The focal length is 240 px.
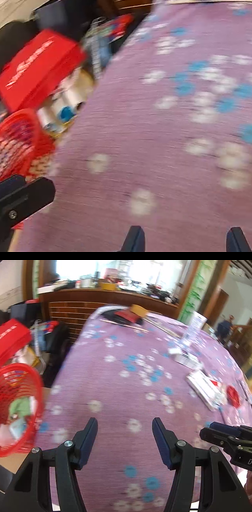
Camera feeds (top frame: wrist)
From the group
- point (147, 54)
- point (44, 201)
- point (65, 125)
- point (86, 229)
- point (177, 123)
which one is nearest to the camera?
point (44, 201)

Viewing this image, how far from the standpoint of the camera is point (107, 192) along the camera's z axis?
248 millimetres

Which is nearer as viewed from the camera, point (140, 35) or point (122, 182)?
point (122, 182)

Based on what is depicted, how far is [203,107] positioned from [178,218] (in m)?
0.121

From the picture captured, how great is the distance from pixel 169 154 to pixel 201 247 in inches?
3.84

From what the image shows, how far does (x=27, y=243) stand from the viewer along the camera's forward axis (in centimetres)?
26.4

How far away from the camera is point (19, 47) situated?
1.175 metres

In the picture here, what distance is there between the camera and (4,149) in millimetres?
450

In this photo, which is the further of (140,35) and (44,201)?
(140,35)

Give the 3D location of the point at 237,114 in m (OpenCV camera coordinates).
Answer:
(0.109, -0.014, 0.225)

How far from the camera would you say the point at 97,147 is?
29.7cm

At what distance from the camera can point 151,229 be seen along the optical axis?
0.649 ft

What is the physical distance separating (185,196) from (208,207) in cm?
2.5

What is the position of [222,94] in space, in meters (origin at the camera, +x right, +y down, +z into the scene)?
(0.103, -0.036, 0.250)

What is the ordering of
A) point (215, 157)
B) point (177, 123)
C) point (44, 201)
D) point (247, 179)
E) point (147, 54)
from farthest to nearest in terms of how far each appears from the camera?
point (147, 54) > point (177, 123) > point (215, 157) > point (247, 179) > point (44, 201)

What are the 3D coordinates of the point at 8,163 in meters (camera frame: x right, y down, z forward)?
(-0.248, 0.064, 0.460)

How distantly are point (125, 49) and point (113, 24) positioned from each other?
778mm

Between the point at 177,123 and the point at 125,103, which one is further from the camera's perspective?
the point at 125,103

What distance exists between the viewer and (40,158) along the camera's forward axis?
1.085 ft

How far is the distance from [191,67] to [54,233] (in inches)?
10.26

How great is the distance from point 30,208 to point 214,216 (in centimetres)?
14.0

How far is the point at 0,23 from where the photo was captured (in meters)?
1.286

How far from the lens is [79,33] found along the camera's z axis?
1.192 m
